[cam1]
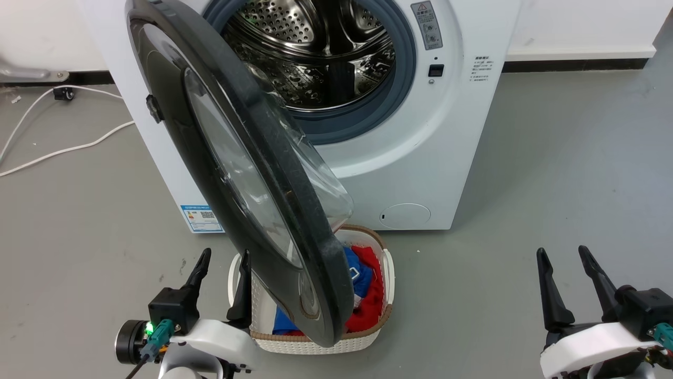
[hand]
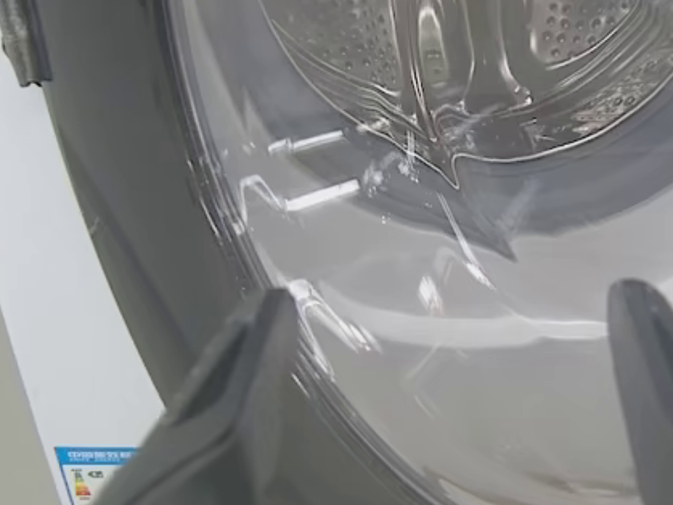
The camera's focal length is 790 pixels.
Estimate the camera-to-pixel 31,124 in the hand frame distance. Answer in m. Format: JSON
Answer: {"result_m": 0.451}
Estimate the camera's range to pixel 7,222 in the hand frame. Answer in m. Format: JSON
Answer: {"result_m": 0.489}
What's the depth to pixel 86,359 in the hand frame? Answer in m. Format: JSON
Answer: {"result_m": 0.544}
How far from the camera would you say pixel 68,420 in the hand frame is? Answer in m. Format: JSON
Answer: {"result_m": 0.577}
